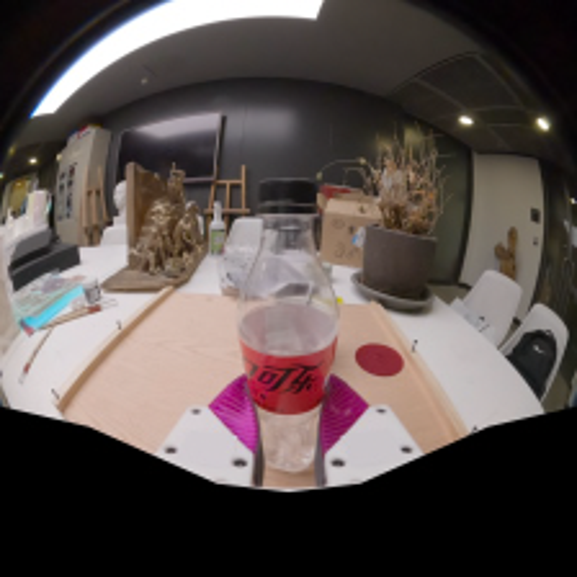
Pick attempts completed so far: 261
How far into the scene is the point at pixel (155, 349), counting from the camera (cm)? 32.5 centimeters
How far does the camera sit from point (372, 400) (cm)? 26.7 centimeters
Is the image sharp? No, it is rather soft and low in resolution, with strong fisheye distortion.
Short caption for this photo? Wrist view of a cluttered white table
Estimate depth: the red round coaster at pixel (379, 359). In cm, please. 35.2 centimeters
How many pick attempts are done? 261 pick attempts have been completed so far.
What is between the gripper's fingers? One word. Bottle
